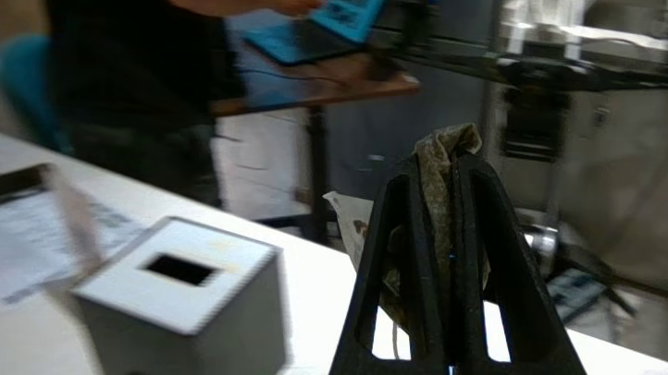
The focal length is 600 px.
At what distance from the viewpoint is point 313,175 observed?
1.798 meters

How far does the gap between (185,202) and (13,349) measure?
0.335m

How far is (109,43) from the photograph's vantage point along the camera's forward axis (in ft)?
3.643

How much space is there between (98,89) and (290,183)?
137.7 cm

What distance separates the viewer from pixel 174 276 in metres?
0.561

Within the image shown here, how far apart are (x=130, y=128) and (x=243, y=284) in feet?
2.395

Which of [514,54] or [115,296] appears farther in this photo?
[514,54]

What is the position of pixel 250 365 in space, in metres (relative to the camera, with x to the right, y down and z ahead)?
(-0.081, 0.173, 0.579)

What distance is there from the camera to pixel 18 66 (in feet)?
5.752

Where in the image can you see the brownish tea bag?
(448, 140)

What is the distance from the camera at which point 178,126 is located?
1.193 m

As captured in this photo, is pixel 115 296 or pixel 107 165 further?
pixel 107 165

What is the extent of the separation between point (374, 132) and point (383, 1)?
0.508m

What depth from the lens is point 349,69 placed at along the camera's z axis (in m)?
1.606

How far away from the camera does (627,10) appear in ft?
6.602

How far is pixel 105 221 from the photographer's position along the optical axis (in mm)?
927

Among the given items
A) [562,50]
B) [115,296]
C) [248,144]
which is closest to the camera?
[115,296]

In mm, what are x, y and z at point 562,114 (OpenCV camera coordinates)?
(581, -186, 1466)
